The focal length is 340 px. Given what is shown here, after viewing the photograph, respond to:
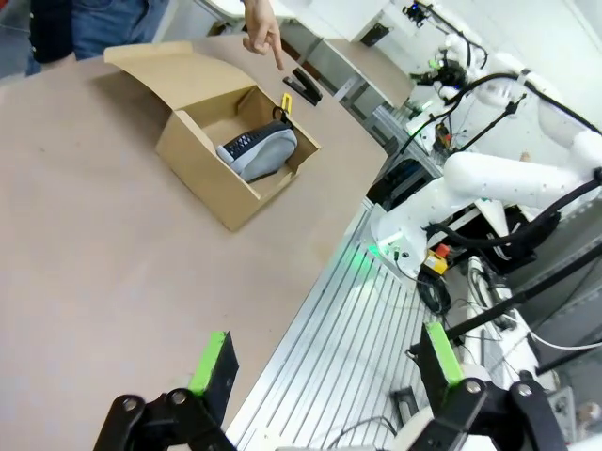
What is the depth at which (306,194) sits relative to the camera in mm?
681

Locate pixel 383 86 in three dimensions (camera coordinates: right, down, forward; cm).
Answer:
(47.2, -83.4, 182.1)

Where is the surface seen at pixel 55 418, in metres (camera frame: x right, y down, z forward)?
(-0.247, 0.188, 0.238)

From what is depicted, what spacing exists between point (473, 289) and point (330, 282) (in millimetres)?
571

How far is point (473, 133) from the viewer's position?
2745 mm

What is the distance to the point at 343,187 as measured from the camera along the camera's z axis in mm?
783

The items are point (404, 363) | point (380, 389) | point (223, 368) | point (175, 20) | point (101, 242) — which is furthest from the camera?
point (175, 20)

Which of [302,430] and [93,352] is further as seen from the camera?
[302,430]

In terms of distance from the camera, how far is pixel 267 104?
0.631 metres

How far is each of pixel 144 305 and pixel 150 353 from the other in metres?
0.059

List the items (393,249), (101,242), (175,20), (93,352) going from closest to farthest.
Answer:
(93,352)
(101,242)
(393,249)
(175,20)

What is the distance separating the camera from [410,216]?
3.015 ft

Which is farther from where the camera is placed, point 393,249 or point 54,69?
point 393,249

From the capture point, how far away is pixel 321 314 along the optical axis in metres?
0.733

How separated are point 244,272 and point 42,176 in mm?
320

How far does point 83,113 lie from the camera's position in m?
0.442

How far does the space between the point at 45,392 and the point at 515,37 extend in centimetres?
365.6

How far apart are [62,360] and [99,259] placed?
0.433 feet

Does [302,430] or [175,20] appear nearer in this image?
[302,430]

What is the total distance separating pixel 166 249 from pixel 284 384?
0.340 m

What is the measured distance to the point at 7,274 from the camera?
0.901 ft

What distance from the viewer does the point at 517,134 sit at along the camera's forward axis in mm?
2865

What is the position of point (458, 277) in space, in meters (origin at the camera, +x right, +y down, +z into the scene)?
(0.561, 0.168, 1.126)
